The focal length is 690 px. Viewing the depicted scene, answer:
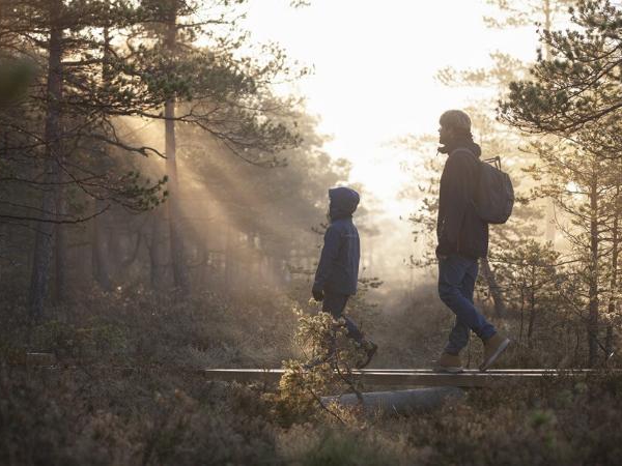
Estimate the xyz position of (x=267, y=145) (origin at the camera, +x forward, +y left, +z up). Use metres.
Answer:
(16.39, 1.01, 2.07)

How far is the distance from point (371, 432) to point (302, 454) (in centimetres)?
94

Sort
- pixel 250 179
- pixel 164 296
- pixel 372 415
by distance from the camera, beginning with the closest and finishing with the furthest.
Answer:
pixel 372 415, pixel 164 296, pixel 250 179

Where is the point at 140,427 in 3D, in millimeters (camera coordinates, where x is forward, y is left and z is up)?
(5568, 1352, -1546)

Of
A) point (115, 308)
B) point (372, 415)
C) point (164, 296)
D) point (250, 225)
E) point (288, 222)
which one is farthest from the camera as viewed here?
point (288, 222)

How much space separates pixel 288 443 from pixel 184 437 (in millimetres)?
831

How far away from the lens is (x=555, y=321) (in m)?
14.4

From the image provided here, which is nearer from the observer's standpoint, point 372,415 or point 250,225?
point 372,415

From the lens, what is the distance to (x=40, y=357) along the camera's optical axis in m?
8.77

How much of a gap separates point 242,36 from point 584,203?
10366 mm

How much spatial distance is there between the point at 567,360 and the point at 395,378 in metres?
3.83

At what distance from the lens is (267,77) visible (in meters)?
18.5

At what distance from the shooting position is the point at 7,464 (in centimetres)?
426

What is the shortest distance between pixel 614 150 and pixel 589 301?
136 inches

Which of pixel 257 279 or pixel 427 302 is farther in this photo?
pixel 257 279

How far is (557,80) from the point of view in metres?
8.02

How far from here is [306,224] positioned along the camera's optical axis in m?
50.2

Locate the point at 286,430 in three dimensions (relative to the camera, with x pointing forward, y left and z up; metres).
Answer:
(6.61, 0.23, -1.89)

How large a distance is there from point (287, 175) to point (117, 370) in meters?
30.4

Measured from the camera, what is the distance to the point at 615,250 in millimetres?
11919

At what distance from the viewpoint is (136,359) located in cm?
965

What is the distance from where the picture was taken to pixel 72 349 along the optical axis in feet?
35.7

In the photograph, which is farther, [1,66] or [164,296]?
[164,296]
